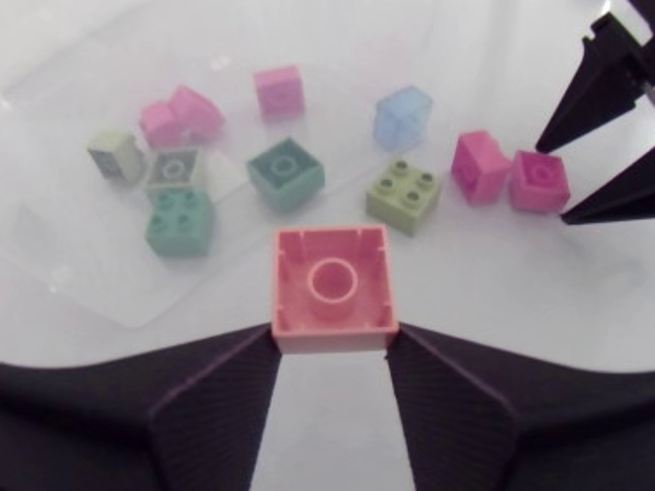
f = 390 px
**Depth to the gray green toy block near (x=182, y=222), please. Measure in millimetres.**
about 197 mm

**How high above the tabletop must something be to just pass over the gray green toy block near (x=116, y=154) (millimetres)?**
about 34 mm

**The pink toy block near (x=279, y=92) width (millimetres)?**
about 30 mm

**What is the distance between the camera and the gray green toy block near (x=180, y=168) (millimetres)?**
about 222 mm

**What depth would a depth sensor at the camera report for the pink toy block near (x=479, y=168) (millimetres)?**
about 198 mm

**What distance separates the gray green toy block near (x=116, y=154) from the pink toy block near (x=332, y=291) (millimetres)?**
about 189 mm

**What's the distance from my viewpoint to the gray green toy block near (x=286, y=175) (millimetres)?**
about 210 mm

